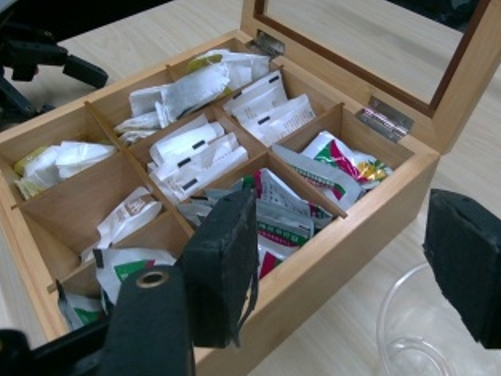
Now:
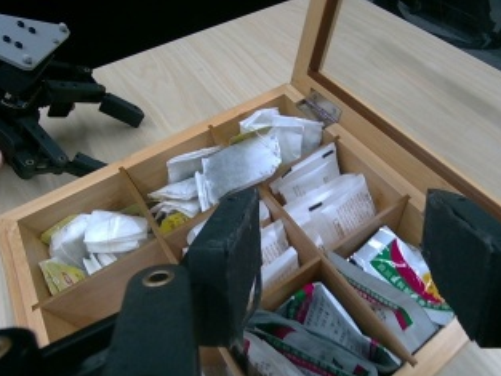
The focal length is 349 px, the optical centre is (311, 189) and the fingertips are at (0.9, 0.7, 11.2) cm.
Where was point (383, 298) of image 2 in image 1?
[321, 178]
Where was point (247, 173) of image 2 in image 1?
[200, 92]
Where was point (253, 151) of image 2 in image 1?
[206, 75]
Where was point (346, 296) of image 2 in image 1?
[289, 177]
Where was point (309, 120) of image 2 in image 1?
[257, 55]
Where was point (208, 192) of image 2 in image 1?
[168, 115]
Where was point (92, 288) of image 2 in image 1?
[66, 195]
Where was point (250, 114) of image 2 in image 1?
[204, 53]
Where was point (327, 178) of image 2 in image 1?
[275, 102]
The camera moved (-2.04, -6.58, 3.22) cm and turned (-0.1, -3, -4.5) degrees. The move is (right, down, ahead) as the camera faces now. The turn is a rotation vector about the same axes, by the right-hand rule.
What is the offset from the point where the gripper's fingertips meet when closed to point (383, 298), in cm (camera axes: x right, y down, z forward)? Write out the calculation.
Same point in image 1: (321, 178)
Lens distortion: small
With the camera's turn undone = (321, 178) rotated by (0.1, 3, 4.5) degrees = (340, 179)
Disparity in y = 179 - 298 = -119 px
Pixels from centre = 179 - 189 = -10 px
Depth = (focal length · move down - pixels from centre · move ahead) / disparity = (349 · (-6.58) - (-10) · 3.22) / (-119) = (-2296.42 - (-32.2)) / (-119) = -2264.22 / (-119) = 19.0 cm
Right of the camera = (x - centre x) · depth / focal length = (383 - 311) · 19.0 / 349 = 3.9 cm
Down from the camera = (y - centre y) · depth / focal length = (298 - 189) · 19.0 / 349 = 5.9 cm
Offset = (right, down, depth) - fingertips = (3.9, 5.9, 19.0) - (0.9, 0.7, 11.2) = (3.0, 5.2, 7.8) cm
Between the fingers? no
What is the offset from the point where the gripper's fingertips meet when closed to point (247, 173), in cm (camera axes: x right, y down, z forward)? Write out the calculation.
Same point in image 1: (200, 92)
Lens distortion: small
With the camera's turn undone = (200, 92) rotated by (0.1, 3, 4.5) degrees = (228, 85)
Disparity in y = 85 - 173 = -88 px
Pixels from centre = 85 - 189 = -104 px
Depth = (focal length · move down - pixels from centre · move ahead) / disparity = (349 · (-6.58) - (-104) · 3.22) / (-88) = (-2296.42 - (-334.88)) / (-88) = -1961.54 / (-88) = 22.3 cm
Right of the camera = (x - centre x) · depth / focal length = (247 - 311) · 22.3 / 349 = -4.1 cm
Down from the camera = (y - centre y) · depth / focal length = (173 - 189) · 22.3 / 349 = -1.0 cm
Offset = (right, down, depth) - fingertips = (-4.1, -1.0, 22.3) - (0.9, 0.7, 11.2) = (-5.0, -1.7, 11.1) cm
Between the fingers? no
